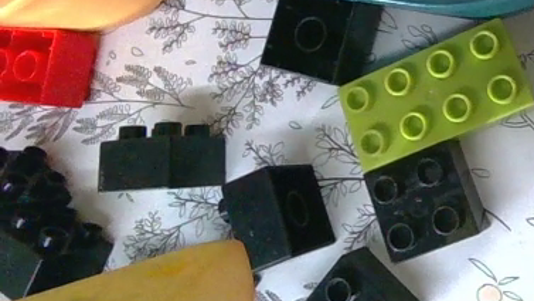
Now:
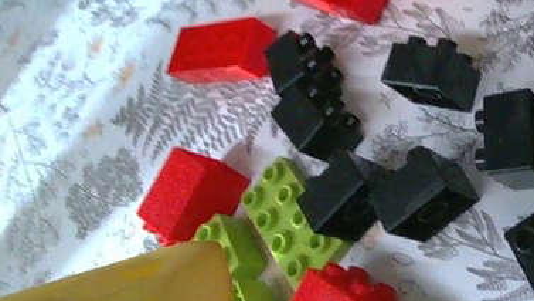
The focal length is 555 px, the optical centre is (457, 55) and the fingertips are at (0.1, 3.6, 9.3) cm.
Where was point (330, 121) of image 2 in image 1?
[53, 253]
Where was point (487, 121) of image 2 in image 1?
[232, 215]
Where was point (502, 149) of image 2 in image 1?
[255, 244]
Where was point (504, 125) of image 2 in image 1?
[250, 218]
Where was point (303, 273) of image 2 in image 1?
out of view
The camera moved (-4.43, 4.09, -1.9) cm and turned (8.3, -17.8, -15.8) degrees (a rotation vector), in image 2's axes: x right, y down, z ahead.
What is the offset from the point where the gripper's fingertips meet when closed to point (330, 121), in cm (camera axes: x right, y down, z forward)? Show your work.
Match in image 1: (53, 253)
Lens distortion: small
With the camera's turn undone = (53, 253) rotated by (-8.3, 17.8, 15.8) degrees = (219, 222)
Disparity in x = 219 - 330 = -111 px
Pixels from centre = 219 - 457 = -238 px
Depth = (focal length * move right - pixels from centre * move ahead) / disparity = (555 * (-4.43) - (-238) * (-1.9)) / (-111) = (-2458.65 - 452.2) / (-111) = -2910.85 / (-111) = 26.2 cm
Right of the camera = (x - centre x) * depth / focal length = (330 - 457) * 26.2 / 555 = -6.0 cm
Down from the camera = (y - centre y) * depth / focal length = (121 - 55) * 26.2 / 555 = 3.1 cm
From the fingertips = (right, down, depth) - fingertips = (-6.0, 3.1, 26.2) - (0.1, 3.6, 9.3) = (-6.1, -0.5, 16.9) cm
Would closing now pinch that exact spot? no
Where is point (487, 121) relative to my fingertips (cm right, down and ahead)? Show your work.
Match in image 1: (232, 215)
Lens distortion: small
With the camera's turn undone = (232, 215) rotated by (-8.3, 17.8, 15.8) degrees = (365, 245)
Disparity in y = 245 - 121 = 124 px
Pixels from centre = 245 - 55 = 190 px
Depth = (focal length * move down - pixels from centre * move ahead) / disparity = (555 * 4.09 - 190 * (-1.9)) / 124 = (2269.95 - (-361)) / 124 = 2630.95 / 124 = 21.2 cm
Right of the camera = (x - centre x) * depth / focal length = (487 - 457) * 21.2 / 555 = 1.1 cm
Down from the camera = (y - centre y) * depth / focal length = (121 - 55) * 21.2 / 555 = 2.5 cm
From the fingertips = (right, down, depth) - fingertips = (1.1, 2.5, 21.2) - (0.1, 3.6, 9.3) = (1.0, -1.1, 11.9) cm
Would closing now pinch that exact spot? no
